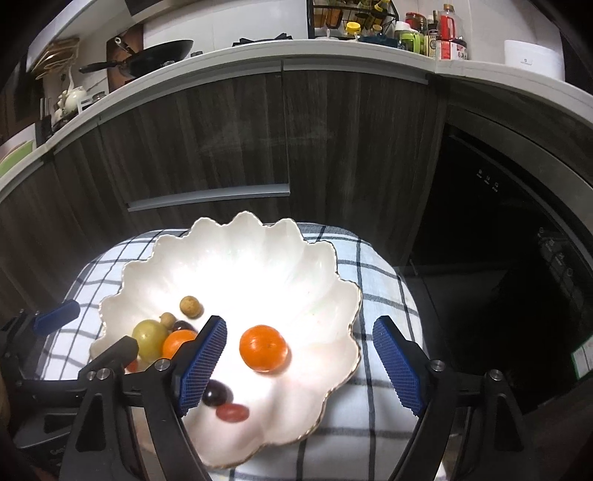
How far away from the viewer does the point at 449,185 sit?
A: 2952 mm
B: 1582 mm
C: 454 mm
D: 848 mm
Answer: C
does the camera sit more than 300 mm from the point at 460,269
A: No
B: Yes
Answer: B
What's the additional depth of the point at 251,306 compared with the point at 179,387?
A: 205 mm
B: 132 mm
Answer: A
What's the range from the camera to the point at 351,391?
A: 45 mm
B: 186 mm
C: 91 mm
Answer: B
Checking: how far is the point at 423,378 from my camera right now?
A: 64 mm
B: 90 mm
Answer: A
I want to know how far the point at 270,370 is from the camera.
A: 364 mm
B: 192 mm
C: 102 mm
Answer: B
